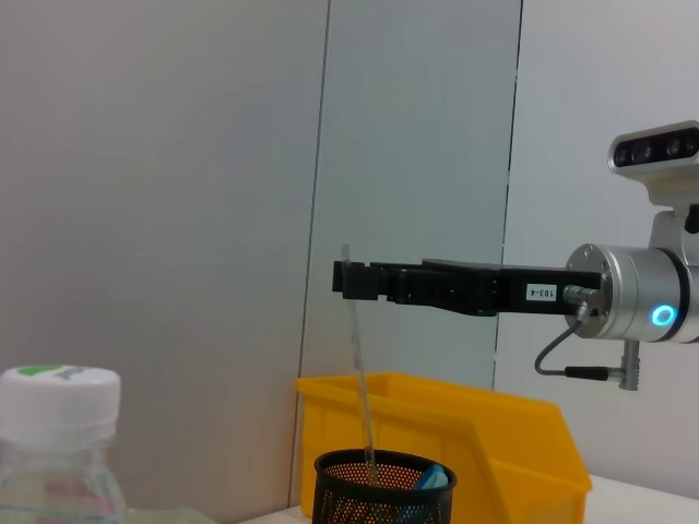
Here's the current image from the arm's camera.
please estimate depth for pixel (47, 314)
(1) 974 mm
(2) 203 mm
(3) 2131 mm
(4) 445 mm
4
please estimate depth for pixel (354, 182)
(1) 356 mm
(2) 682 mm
2
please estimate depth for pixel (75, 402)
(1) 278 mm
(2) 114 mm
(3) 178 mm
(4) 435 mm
3
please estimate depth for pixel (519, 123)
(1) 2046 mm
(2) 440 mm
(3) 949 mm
3
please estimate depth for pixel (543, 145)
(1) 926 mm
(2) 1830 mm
1
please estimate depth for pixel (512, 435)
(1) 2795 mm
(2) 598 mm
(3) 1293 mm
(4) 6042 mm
2
